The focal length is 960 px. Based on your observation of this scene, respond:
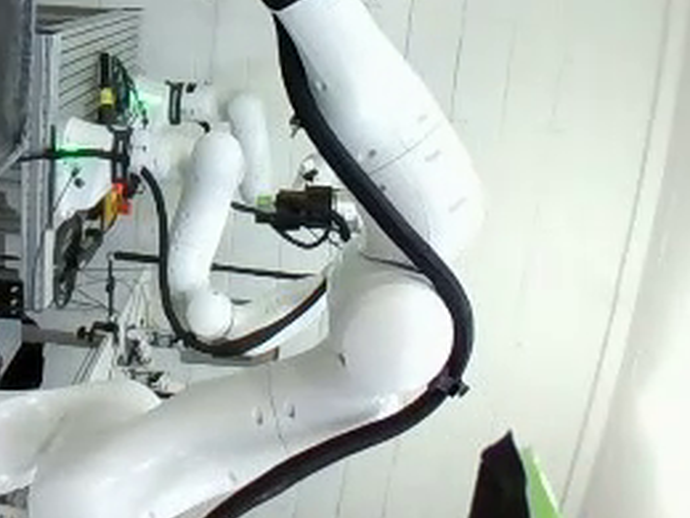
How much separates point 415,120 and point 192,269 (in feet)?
4.568

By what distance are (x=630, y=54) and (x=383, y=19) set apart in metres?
0.942

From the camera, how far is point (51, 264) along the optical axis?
6.689 feet

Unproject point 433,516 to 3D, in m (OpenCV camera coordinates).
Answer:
(0.418, 1.135, 4.181)

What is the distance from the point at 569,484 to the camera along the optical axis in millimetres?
4099

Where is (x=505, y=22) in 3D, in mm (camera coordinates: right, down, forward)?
(611, -857, 3464)

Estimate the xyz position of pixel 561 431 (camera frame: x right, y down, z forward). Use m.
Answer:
(0.938, 0.730, 4.022)

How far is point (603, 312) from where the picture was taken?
12.519ft

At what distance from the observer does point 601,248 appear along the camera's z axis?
3.724m

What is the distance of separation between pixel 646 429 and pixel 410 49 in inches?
65.93

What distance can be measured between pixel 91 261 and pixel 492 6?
1.817 meters

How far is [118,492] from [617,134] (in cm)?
308.9

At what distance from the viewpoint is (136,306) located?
276.7 cm

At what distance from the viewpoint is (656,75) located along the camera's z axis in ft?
11.486

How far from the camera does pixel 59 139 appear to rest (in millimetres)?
1947

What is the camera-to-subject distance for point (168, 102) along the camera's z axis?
8.592 ft

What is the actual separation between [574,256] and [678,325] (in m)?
0.556

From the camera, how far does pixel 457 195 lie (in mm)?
748
